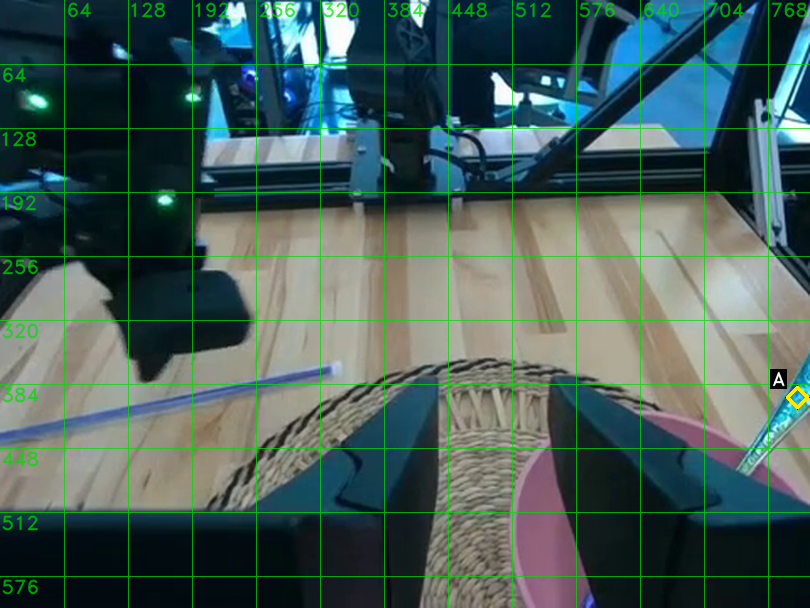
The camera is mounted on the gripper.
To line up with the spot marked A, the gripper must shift right.
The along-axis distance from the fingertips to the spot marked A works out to 16 centimeters.
